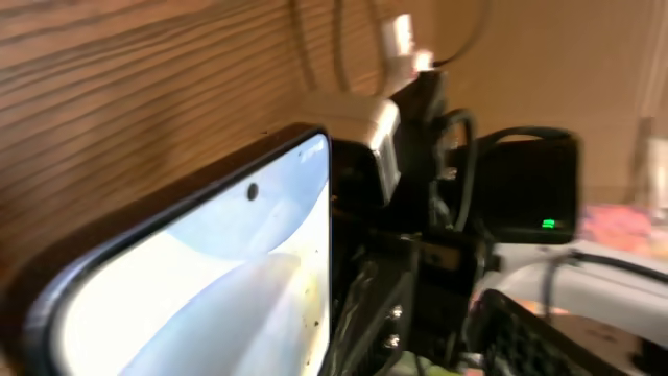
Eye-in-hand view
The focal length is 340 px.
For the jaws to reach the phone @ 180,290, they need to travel 3 cm to the left, 3 cm up and 2 cm back.
